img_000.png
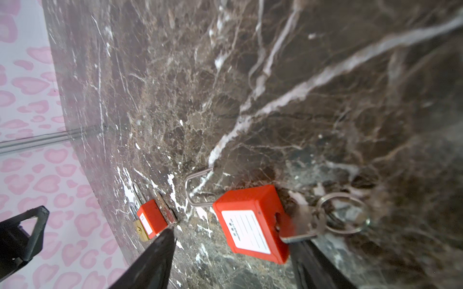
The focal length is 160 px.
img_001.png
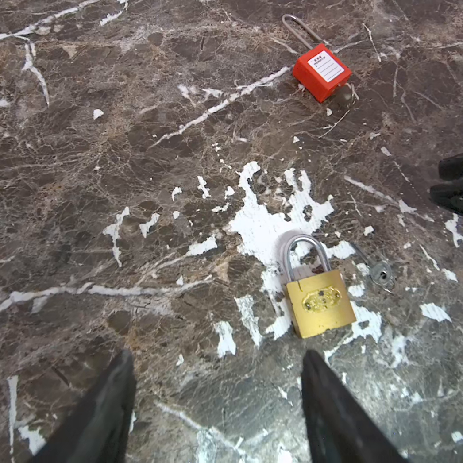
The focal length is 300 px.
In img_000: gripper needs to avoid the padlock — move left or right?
Right.
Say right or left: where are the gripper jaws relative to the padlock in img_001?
Left.
